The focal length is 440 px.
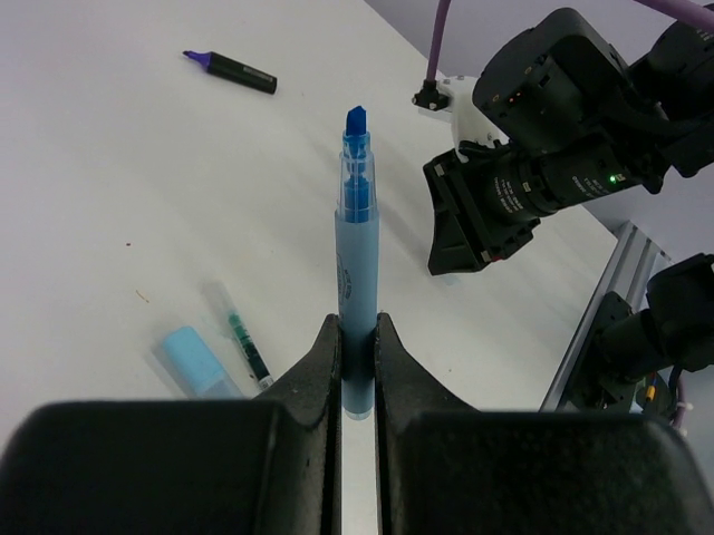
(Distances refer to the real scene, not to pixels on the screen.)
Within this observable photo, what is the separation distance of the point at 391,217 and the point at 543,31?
0.822 ft

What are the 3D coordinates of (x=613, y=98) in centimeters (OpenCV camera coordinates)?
(14.0, -9.6, 24.3)

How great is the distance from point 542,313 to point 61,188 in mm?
478

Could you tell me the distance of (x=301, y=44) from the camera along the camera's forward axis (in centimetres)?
56.7

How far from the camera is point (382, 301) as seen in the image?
40.5cm

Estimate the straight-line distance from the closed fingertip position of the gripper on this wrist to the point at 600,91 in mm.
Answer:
207

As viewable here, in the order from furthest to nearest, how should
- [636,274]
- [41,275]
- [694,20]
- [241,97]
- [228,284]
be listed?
1. [636,274]
2. [241,97]
3. [228,284]
4. [41,275]
5. [694,20]

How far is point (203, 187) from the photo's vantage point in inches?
15.16

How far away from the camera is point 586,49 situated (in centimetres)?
23.3

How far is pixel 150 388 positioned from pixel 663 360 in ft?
1.535

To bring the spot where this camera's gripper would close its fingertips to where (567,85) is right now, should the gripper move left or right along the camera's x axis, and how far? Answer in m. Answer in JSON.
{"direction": "right", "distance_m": 0.117}

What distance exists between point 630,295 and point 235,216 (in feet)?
1.729

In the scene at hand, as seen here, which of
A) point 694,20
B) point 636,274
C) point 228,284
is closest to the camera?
point 694,20

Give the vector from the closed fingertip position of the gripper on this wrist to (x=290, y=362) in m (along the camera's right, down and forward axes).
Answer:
(-0.054, 0.053, 0.187)

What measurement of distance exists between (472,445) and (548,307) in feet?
1.695

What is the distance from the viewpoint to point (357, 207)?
0.101 m

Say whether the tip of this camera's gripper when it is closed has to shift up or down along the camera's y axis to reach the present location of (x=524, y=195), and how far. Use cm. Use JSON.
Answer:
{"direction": "up", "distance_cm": 7.3}

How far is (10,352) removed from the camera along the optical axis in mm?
262

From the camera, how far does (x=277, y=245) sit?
0.387m

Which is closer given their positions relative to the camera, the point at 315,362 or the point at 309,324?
the point at 315,362

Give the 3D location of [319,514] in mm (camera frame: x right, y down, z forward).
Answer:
(-7, 39, 69)

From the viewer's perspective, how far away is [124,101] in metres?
0.396

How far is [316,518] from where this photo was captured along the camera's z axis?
0.222 ft

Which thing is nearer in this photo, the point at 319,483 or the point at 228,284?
the point at 319,483

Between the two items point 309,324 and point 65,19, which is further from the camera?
point 65,19

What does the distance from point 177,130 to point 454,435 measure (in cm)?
43.4

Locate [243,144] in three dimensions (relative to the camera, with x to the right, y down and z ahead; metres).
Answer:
(-0.118, -0.124, 0.432)
